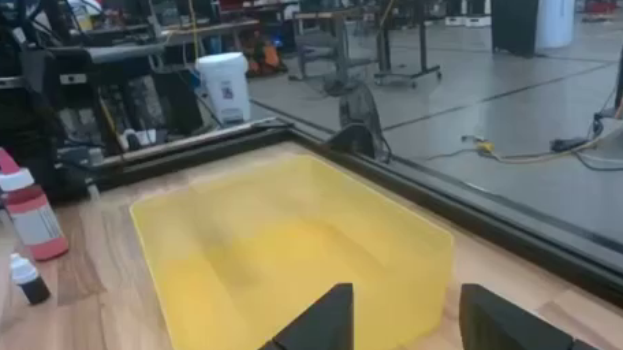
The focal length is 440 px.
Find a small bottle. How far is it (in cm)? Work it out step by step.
Location: (28, 280)
Opposite edges: (11, 257), (44, 300)
Size in pixels = √((44 - 11)² + (300 - 257)²) = 54 px
Physical size ≈ 4.7 cm
Distance = focal length × physical size / size in pixels = 440 × 4.7 / 54 = 38.3 cm
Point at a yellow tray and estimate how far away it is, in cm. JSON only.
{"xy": [273, 233], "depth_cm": 47.2}
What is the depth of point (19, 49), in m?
0.459
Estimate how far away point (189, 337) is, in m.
0.338
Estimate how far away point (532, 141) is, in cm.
276.0
